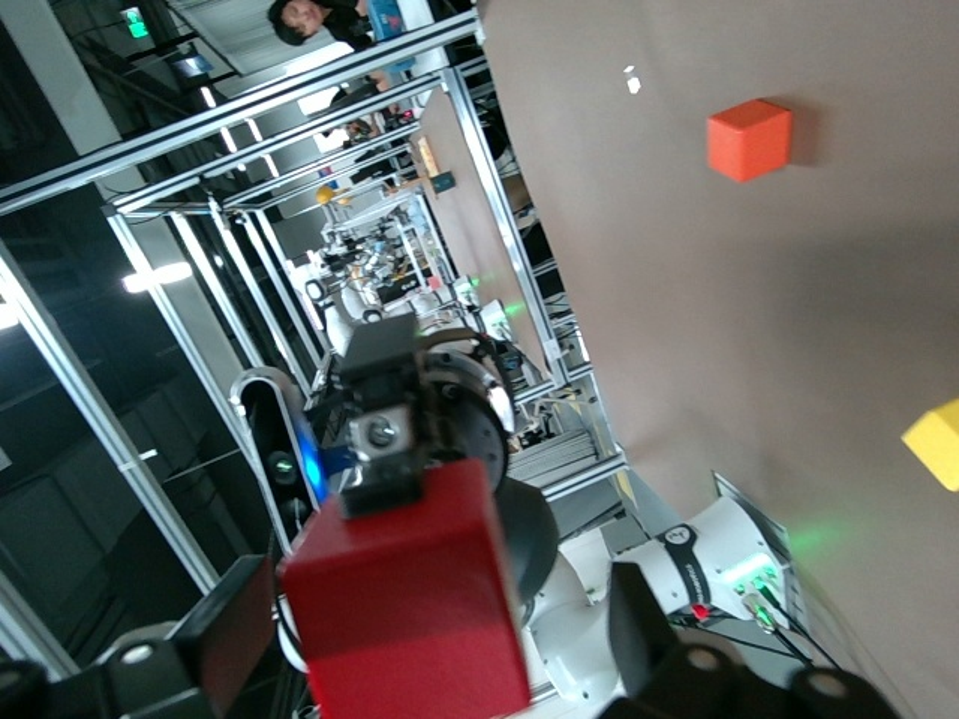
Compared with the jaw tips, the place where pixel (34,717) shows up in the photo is lower.
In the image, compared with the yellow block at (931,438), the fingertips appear lower.
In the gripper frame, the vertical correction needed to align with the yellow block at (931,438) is 0.027 metres down.
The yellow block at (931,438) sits 0.432 metres from the gripper's fingertips.
